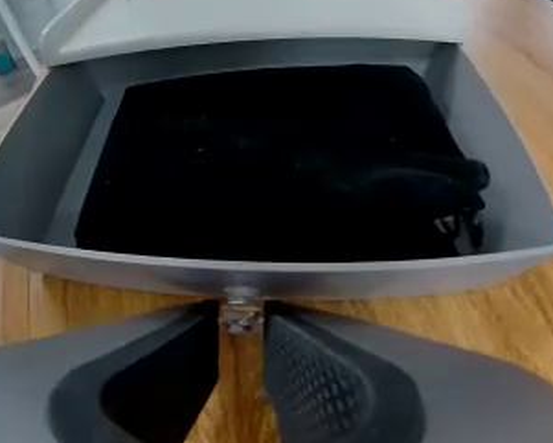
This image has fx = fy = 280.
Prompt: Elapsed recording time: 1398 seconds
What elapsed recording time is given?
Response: The elapsed recording time given is 1398 seconds.

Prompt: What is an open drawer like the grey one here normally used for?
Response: It is normally used for storing things out of sight.

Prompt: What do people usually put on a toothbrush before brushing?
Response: Toothpaste

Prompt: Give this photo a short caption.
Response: Gripper at an open drawer

Prompt: If you measured from the camera, would the spot at x=311, y=65 or the spot at x=68, y=311 be closer?
Response: The spot at x=68, y=311.

Prompt: How far does the knob @ x=239, y=307 lie from the point of view of this shot? A rough figure will do. Say it as you would aloud.
Response: One hundred seven millimetres.

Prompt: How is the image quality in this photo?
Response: The picture is somewhat soft, and the black item shows very little detail.

